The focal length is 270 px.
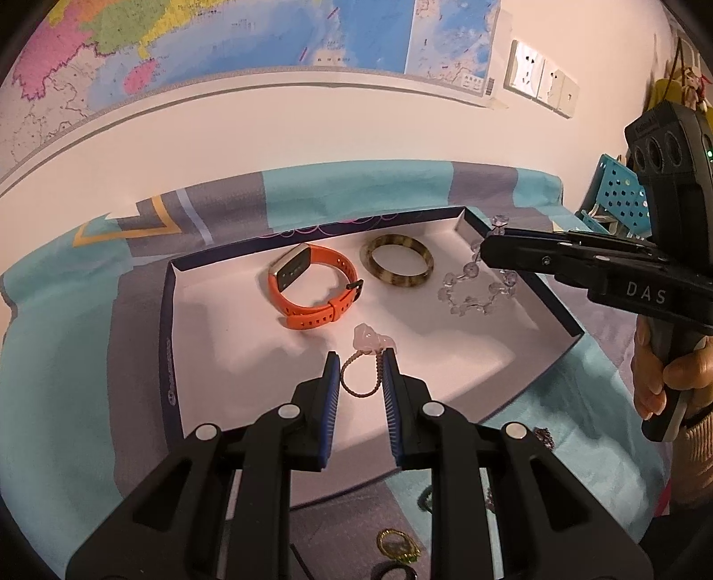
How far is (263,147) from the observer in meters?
0.243

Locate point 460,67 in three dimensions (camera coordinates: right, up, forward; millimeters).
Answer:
(130, 280, 245)

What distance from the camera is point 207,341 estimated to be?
6.63 inches

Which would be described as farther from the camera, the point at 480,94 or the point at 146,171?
the point at 480,94

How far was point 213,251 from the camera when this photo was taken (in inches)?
7.59

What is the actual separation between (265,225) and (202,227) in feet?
0.235

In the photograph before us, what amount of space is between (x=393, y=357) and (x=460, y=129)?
348 millimetres

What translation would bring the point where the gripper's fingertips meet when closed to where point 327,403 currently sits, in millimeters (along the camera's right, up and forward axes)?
(-10, -3, -47)

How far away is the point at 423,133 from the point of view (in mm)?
304

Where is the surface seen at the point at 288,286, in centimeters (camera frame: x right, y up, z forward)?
(-5.5, 0.1, 21.1)

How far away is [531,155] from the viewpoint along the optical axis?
0.405 metres

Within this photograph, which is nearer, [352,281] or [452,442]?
[452,442]

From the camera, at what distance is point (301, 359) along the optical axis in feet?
0.561

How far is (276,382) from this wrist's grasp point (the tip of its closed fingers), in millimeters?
63

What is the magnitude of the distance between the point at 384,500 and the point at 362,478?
0.063 ft

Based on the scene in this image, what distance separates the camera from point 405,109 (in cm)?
27.1

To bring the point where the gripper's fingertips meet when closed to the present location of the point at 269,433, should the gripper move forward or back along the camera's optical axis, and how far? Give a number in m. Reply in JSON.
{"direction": "back", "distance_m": 0.064}

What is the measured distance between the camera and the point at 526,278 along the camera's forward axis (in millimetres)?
225

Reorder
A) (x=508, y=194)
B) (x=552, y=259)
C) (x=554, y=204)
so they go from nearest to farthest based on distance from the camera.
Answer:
(x=552, y=259)
(x=508, y=194)
(x=554, y=204)

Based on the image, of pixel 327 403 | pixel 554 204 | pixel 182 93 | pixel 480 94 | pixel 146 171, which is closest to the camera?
pixel 327 403

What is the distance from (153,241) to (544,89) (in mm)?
617

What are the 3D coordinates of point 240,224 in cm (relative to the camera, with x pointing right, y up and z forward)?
(-12.6, 6.9, 27.0)

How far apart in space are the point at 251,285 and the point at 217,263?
3.4 centimetres

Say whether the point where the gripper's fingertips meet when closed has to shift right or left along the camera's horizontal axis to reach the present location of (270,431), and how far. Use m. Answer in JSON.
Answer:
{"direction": "left", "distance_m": 0.025}

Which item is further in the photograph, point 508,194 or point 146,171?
point 508,194

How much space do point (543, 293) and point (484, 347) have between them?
8.4 cm

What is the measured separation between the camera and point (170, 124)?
179 mm
